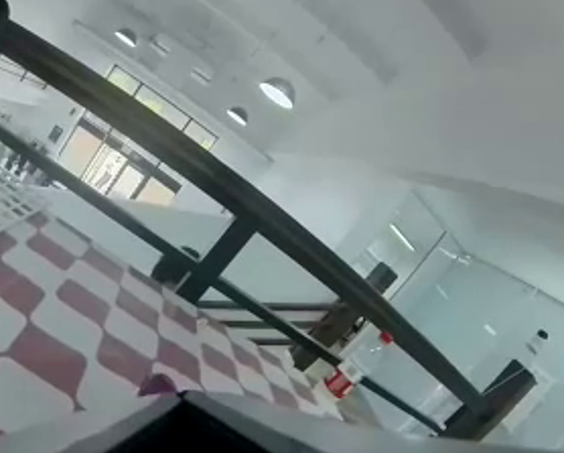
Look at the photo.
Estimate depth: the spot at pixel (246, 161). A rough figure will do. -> 569 centimetres.
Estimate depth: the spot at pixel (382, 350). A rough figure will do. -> 78 centimetres.
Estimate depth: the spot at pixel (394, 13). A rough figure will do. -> 336 centimetres.
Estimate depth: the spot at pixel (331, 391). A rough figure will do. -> 76 centimetres.
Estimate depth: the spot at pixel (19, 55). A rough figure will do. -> 47 centimetres.
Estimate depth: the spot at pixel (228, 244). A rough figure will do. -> 77 centimetres.
